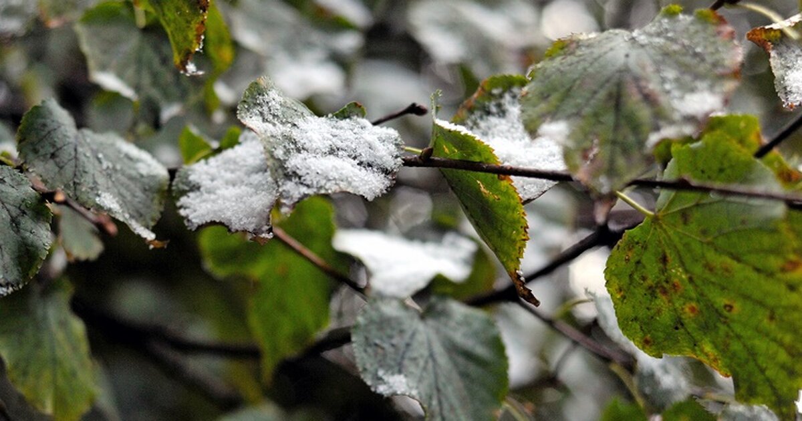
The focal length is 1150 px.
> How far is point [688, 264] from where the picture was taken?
Estimated at 26.8 cm.
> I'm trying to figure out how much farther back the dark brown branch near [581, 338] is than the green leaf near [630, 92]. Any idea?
12.0 cm more distance.
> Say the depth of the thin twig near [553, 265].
About 32.5 cm.
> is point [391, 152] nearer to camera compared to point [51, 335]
yes
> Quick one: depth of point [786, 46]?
Around 27.1 cm.
